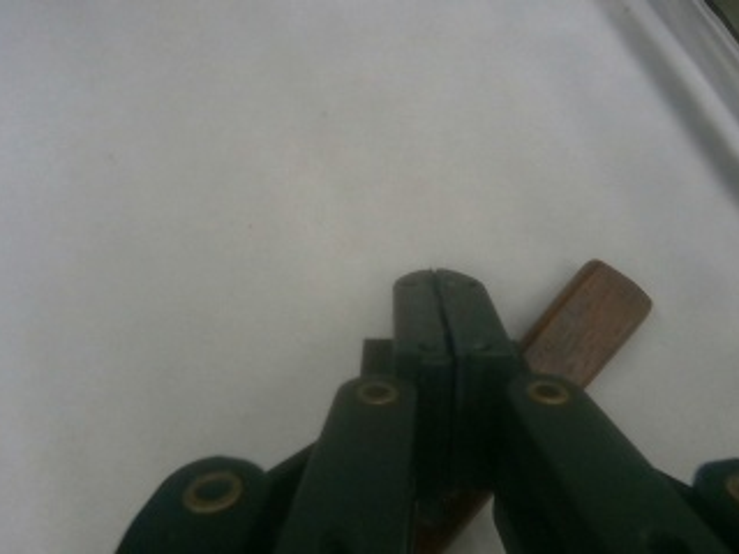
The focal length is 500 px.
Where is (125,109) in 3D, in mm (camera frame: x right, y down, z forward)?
(-66, -46, 139)

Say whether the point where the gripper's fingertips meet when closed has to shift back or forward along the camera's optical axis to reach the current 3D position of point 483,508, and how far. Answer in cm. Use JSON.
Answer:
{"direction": "back", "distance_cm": 2.8}

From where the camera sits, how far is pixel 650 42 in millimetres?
130

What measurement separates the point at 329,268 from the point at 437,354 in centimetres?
5.1

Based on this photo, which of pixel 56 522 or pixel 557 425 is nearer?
pixel 557 425

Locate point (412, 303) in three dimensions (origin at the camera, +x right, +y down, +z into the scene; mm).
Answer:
(8, 5, 88)

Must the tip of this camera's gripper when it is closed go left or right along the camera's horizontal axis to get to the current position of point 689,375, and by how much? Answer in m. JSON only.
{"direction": "right", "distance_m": 0.056}

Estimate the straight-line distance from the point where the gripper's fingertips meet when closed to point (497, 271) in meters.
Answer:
0.02

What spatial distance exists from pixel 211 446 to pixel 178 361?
0.069 feet

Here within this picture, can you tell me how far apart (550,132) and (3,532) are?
15.5 cm

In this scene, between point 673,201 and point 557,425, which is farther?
point 673,201

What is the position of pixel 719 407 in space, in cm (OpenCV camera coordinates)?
(7.5, 2.8, 10.3)

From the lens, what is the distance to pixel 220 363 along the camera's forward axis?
11.6cm

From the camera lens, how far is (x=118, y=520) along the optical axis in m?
0.11

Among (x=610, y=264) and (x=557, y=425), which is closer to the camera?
(x=557, y=425)

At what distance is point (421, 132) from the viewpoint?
12.9 cm

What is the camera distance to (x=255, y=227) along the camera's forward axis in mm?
125

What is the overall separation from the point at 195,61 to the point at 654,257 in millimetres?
130

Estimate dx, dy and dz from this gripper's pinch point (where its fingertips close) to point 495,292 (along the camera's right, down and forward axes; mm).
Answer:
(16, -3, 3)

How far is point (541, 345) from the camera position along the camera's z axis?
0.330 feet

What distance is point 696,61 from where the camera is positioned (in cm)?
12.7

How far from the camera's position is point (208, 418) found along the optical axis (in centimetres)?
11.3

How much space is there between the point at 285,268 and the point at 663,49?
114 mm

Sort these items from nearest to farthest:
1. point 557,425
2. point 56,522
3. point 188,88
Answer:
point 557,425, point 56,522, point 188,88

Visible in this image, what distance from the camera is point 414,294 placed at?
0.09 metres

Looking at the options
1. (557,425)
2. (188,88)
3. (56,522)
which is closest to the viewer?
(557,425)

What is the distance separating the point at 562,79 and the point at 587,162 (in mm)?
25
